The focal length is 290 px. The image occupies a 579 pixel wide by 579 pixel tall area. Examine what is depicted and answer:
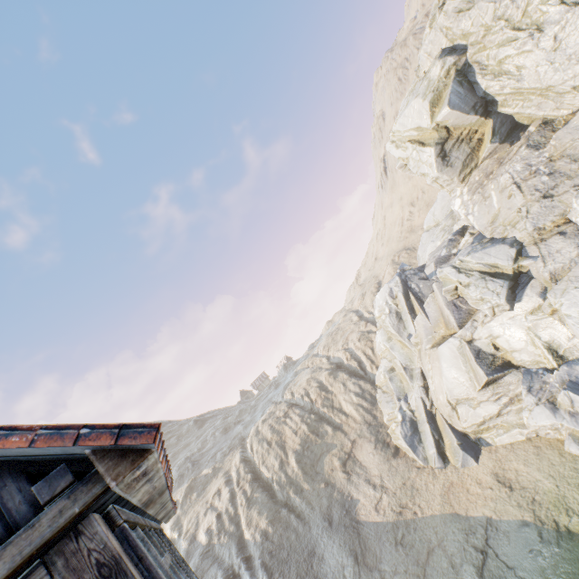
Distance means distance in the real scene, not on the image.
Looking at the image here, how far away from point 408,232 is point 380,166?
32.8 meters

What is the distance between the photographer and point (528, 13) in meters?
16.9

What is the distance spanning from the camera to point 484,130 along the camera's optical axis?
884 inches

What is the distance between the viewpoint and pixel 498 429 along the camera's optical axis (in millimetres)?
17734

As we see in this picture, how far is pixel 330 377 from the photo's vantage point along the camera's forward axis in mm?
37938

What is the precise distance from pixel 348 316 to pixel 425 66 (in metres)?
38.5

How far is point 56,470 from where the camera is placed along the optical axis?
1.60 m

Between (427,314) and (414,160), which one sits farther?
(414,160)

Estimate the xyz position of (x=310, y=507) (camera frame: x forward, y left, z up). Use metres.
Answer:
(24.67, -1.81, -18.54)

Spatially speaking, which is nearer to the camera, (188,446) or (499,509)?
(499,509)

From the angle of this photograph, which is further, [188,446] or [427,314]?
[188,446]

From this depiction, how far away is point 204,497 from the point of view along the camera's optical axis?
3759 centimetres

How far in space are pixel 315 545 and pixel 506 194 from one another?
28.9 meters

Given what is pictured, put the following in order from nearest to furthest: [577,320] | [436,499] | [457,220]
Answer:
[577,320], [436,499], [457,220]

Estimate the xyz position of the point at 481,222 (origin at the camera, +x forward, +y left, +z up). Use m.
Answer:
(22.25, -14.78, 5.18)

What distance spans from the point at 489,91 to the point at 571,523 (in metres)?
25.0

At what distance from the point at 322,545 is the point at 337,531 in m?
1.47

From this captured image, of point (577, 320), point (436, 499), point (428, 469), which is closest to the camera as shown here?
point (577, 320)

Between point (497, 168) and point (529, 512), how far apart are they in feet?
71.3

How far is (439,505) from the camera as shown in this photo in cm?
1769

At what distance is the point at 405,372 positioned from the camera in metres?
26.4

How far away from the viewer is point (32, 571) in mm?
1462

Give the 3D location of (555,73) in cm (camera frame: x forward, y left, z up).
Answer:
(1695, -1560, 1264)
